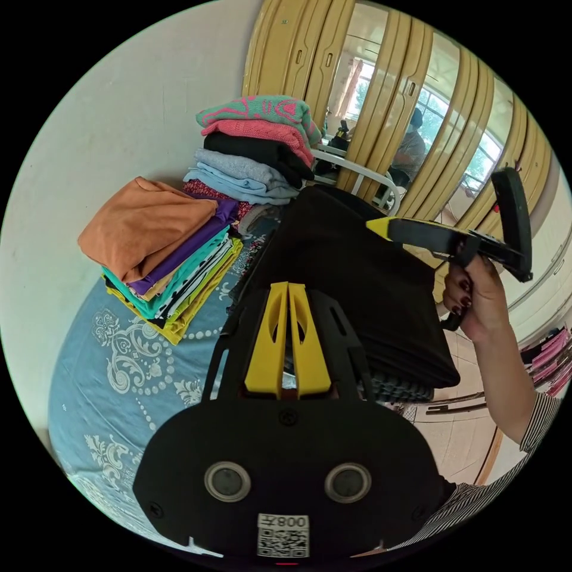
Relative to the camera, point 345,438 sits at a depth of 40 mm.
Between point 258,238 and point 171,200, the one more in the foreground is point 171,200.
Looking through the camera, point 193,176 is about 365 mm away.
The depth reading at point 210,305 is 319 mm.
